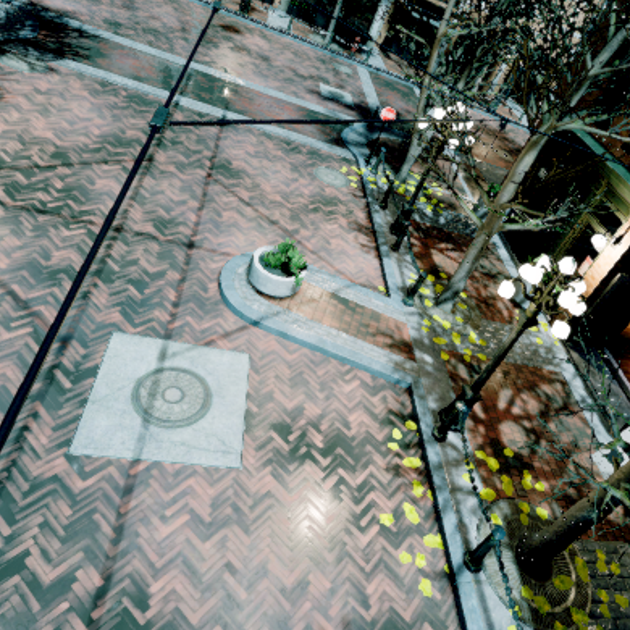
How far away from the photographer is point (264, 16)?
24707 mm

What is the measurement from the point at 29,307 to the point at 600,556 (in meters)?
9.40

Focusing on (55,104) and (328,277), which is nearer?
(328,277)

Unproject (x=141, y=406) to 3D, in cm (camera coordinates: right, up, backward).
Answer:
(-230, -121, -765)

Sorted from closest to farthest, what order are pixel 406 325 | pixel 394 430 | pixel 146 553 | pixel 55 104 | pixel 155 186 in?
1. pixel 146 553
2. pixel 394 430
3. pixel 406 325
4. pixel 155 186
5. pixel 55 104

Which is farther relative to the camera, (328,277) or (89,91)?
(89,91)

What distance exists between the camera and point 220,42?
65.6ft

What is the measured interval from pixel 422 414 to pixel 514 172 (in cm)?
474

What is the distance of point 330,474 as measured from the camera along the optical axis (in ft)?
25.4

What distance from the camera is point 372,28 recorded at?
2725cm

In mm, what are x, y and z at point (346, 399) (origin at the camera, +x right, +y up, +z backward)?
(580, -1388, -8829)

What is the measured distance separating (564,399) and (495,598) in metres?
4.91

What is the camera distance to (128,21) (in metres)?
18.2

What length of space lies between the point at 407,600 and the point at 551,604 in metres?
2.11

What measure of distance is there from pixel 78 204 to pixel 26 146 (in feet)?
6.85

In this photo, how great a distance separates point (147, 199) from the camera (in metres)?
11.1

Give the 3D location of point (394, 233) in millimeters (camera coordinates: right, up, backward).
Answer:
(2098, 2116, -13001)

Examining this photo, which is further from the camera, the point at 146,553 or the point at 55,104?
the point at 55,104

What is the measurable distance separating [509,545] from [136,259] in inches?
304

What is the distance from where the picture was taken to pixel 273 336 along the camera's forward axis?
9375 mm

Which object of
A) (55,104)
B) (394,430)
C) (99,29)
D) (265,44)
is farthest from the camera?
(265,44)

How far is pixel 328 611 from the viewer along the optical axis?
644cm

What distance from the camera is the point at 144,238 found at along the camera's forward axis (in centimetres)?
1021
